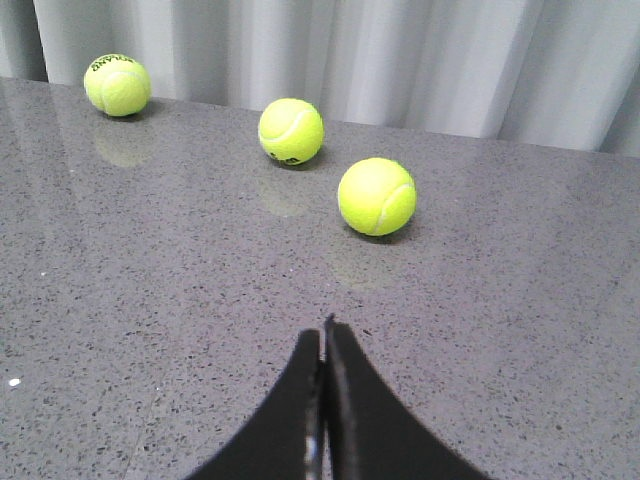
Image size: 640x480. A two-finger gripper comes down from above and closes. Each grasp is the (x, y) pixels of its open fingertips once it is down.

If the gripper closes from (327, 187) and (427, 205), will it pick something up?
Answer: Yes

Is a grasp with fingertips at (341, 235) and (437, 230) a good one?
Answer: No

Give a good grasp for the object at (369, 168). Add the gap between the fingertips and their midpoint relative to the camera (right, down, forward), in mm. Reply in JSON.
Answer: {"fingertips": [[330, 198], [424, 205]], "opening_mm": 80, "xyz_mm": [51, -22, 412]}

